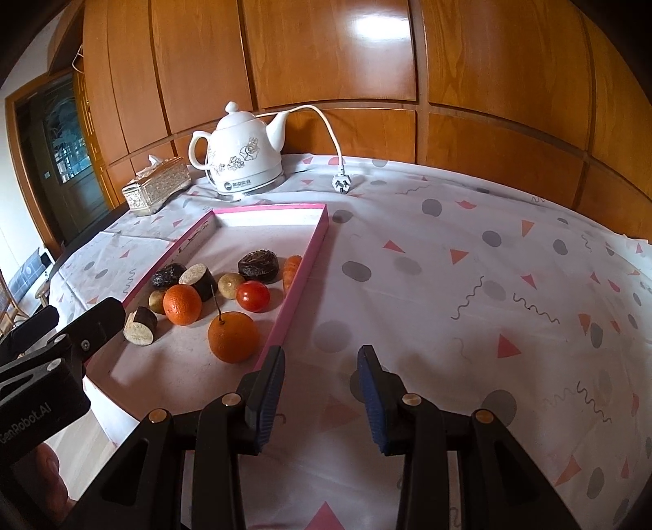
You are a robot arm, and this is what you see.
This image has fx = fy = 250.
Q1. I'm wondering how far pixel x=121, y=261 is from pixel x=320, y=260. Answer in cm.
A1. About 38.4 centimetres

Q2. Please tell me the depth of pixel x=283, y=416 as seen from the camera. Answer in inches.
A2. About 6.0 inches

